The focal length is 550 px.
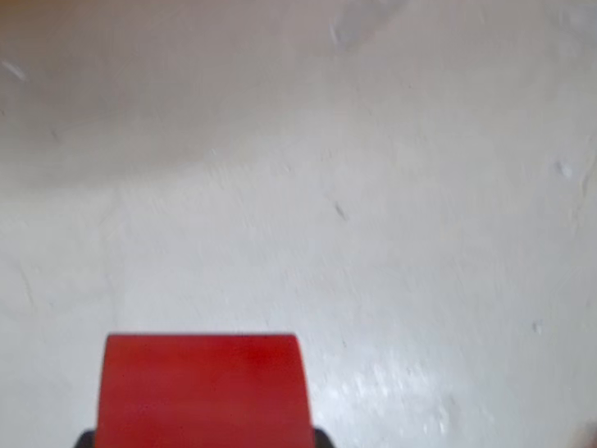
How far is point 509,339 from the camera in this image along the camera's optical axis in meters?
0.215

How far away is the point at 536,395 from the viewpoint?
22.2cm

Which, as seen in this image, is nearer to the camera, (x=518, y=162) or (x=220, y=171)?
(x=220, y=171)

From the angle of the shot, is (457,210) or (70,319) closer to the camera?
(70,319)

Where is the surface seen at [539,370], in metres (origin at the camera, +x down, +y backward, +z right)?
(0.046, -0.220, 0.081)

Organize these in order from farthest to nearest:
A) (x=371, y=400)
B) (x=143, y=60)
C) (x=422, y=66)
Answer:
(x=371, y=400) → (x=422, y=66) → (x=143, y=60)

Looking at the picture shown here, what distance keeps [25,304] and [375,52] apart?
0.141m

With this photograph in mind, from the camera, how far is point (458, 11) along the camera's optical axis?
0.187 metres

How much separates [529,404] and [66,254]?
170 millimetres

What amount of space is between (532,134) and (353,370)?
0.097 meters

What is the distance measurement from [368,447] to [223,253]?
83mm

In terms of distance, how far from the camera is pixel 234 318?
0.193 metres

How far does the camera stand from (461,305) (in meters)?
0.209

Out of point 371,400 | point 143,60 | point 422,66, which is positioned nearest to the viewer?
point 143,60

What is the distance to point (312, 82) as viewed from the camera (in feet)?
0.597

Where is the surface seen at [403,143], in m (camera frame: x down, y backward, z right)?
(-0.027, -0.193, 0.034)

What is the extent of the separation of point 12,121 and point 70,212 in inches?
1.32

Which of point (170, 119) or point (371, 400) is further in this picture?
point (371, 400)

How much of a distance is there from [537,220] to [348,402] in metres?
0.088

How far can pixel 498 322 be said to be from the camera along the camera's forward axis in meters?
0.213

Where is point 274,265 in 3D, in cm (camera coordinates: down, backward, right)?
(1.2, -19.2, -1.0)

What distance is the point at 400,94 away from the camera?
7.45 inches

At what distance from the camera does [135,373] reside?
0.087 metres
